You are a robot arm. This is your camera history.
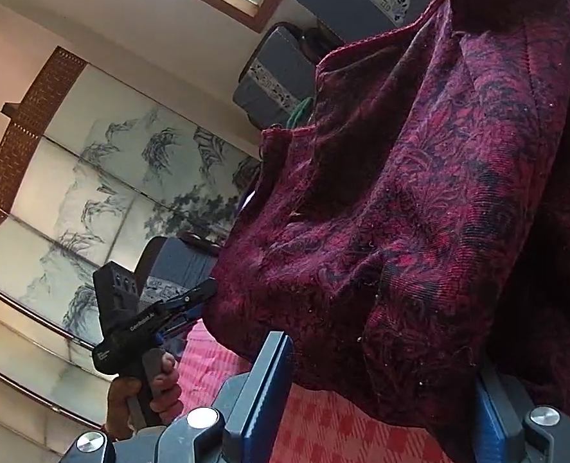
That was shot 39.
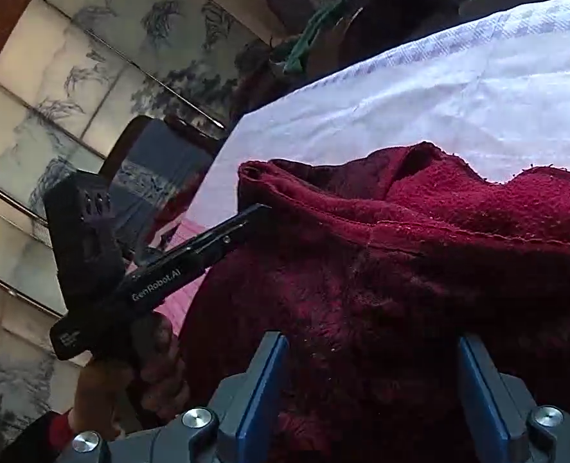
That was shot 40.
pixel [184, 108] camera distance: 6.5 feet
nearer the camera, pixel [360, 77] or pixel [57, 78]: pixel [360, 77]
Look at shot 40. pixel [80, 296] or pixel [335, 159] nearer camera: pixel [80, 296]
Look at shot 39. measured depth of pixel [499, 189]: 0.3 feet
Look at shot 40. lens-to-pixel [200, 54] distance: 6.2 feet
